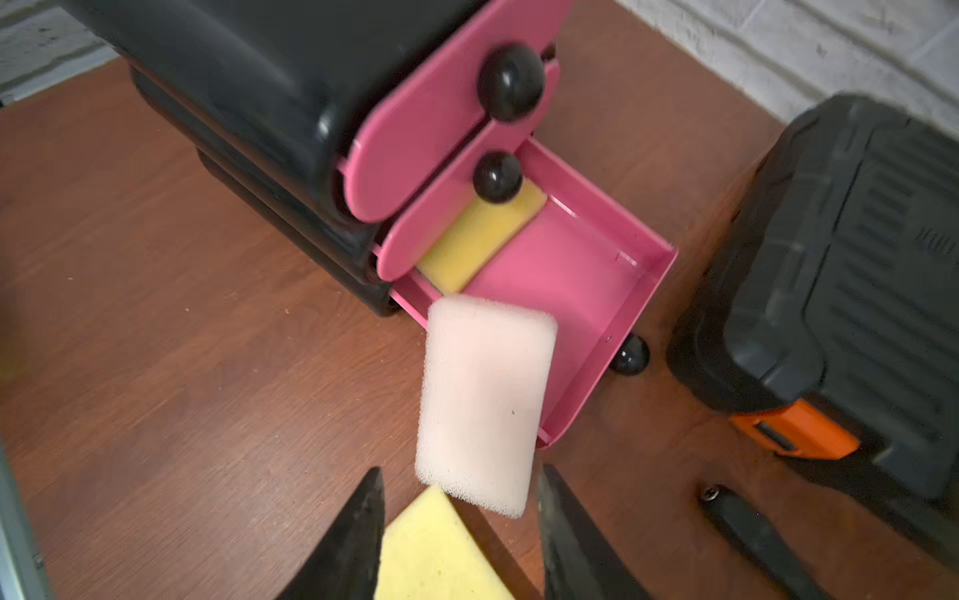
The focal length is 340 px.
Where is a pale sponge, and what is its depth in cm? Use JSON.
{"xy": [491, 342], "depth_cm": 18.3}
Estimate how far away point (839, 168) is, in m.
0.24
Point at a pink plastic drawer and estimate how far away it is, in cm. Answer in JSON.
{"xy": [584, 265], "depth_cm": 28.2}
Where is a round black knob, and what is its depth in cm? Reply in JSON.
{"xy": [511, 86], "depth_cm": 14.8}
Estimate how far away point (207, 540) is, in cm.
21.7
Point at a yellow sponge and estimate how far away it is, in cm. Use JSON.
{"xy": [487, 223], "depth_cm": 27.1}
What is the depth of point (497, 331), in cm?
18.2
